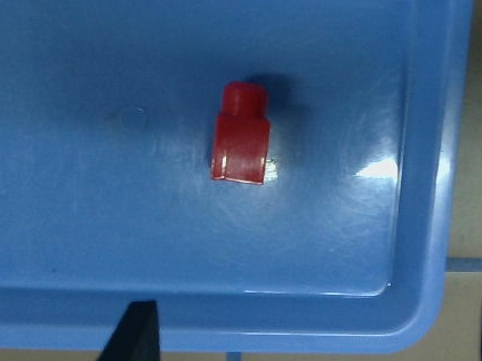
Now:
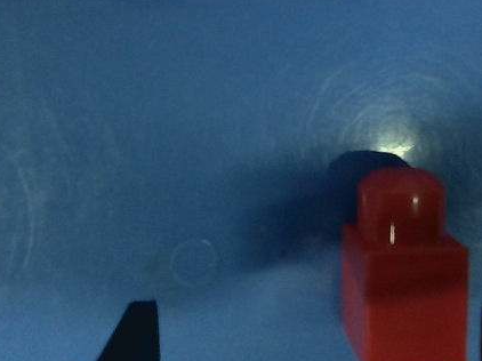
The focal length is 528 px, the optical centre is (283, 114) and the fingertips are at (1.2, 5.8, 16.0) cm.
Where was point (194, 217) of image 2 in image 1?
[136, 94]
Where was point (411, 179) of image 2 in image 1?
[254, 86]
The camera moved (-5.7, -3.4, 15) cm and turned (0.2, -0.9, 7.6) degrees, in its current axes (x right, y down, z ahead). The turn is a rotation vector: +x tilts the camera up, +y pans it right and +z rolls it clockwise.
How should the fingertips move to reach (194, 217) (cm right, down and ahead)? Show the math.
Same point in image 1: (136, 94)
Lens distortion: small
With the camera's turn undone = (136, 94) rotated by (-0.2, 0.9, -7.6) degrees = (144, 115)
Shift in y = 115 - 217 = -102 px
Pixels from centre = 115 - 114 = 1 px
Depth = (focal length × move down - pixels from centre × move ahead) / shift = (528 × (-3.4) - 1 × 15) / (-102) = (-1795.2 - 15) / (-102) = -1810.2 / (-102) = 17.7 cm
Right of the camera = (x - centre x) × depth / focal length = (194 - 283) × 17.7 / 528 = -3.0 cm
Down from the camera = (y - centre y) × depth / focal length = (217 - 114) × 17.7 / 528 = 3.5 cm
From the fingertips = (right, down, depth) - fingertips = (-3.0, 3.5, 17.7) - (1.2, 5.8, 16.0) = (-4.2, -2.3, 1.7) cm
Between the fingers? no
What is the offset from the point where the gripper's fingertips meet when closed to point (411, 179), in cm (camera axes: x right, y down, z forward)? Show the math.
Same point in image 1: (254, 86)
Lens distortion: small
With the camera's turn undone = (254, 86) rotated by (-0.2, 0.9, -7.6) degrees = (259, 91)
Shift in x = 259 - 411 = -152 px
Pixels from centre = 259 - 283 = -24 px
Depth = (focal length × move right - pixels from centre × move ahead) / shift = (528 × (-5.7) - (-24) × 15) / (-152) = (-3009.6 - (-360)) / (-152) = -2649.6 / (-152) = 17.4 cm
Right of the camera = (x - centre x) × depth / focal length = (411 - 283) × 17.4 / 528 = 4.2 cm
Down from the camera = (y - centre y) × depth / focal length = (179 - 114) × 17.4 / 528 = 2.1 cm
From the fingertips = (right, down, depth) - fingertips = (4.2, 2.1, 17.4) - (1.2, 5.8, 16.0) = (3.0, -3.7, 1.4) cm
Between the fingers? no
